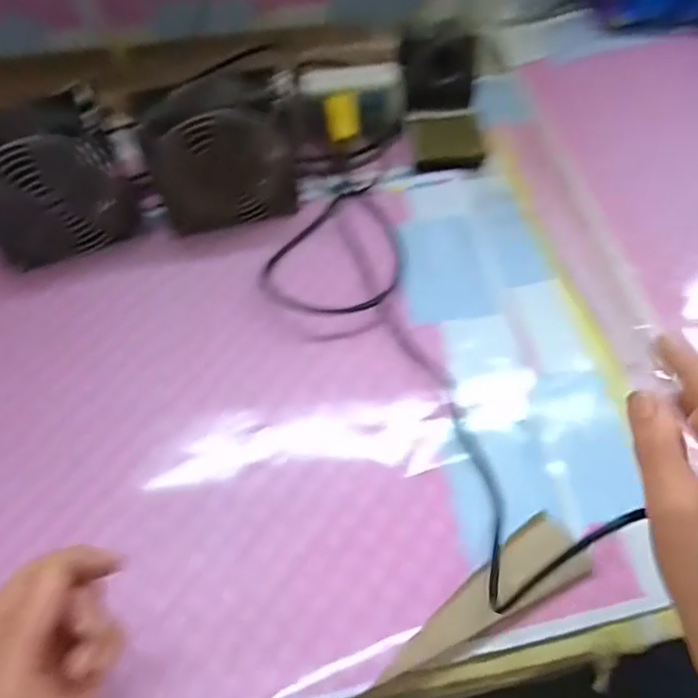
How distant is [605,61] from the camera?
64.2 centimetres

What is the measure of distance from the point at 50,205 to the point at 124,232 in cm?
6.8

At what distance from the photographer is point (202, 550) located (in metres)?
0.36

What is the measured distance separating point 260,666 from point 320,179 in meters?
0.39

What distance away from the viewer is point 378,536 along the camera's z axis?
0.36 meters

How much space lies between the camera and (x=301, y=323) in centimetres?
44.6

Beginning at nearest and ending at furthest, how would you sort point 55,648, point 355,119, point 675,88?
point 55,648 < point 355,119 < point 675,88

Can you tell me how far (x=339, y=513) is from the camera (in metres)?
0.37

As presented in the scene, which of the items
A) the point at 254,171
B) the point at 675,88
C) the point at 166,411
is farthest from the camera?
the point at 675,88

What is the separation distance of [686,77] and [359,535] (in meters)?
0.62

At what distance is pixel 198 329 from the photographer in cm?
44.9

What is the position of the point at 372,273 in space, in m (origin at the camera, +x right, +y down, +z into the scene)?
(0.019, -0.063, 0.468)

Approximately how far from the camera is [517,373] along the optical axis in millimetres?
425

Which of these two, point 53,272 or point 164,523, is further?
point 53,272

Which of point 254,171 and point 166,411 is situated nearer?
point 166,411

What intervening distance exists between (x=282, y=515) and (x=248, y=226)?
0.26 metres

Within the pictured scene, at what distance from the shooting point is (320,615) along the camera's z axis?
34.0 centimetres

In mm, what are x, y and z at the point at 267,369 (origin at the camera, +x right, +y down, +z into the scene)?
(-62, 15, 427)

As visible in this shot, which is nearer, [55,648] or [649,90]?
[55,648]

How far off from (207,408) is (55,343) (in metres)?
0.14

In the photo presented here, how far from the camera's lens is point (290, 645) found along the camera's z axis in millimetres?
330

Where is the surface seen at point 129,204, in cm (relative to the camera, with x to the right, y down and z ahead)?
(-19.3, -12.7, 49.5)

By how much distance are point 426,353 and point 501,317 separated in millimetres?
70
